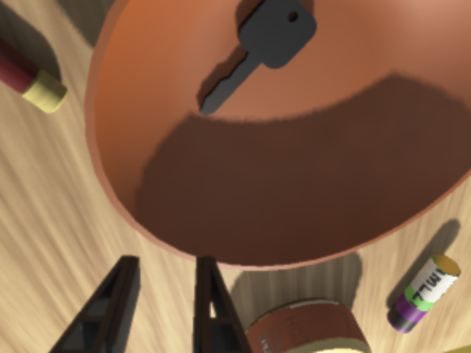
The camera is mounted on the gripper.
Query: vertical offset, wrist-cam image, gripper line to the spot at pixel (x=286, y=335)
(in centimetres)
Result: Down 12.4 cm.
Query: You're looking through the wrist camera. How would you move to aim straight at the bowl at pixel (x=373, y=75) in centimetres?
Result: Right 8.1 cm, then up 4.3 cm.
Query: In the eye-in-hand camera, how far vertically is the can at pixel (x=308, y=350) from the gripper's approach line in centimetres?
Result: Down 12.6 cm.
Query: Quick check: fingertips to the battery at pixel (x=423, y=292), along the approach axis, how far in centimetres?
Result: 13.0 cm.
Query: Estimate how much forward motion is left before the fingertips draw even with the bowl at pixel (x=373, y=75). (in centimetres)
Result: 7.6 cm.
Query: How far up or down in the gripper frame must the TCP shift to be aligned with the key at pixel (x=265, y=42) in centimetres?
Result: Up 5.8 cm.
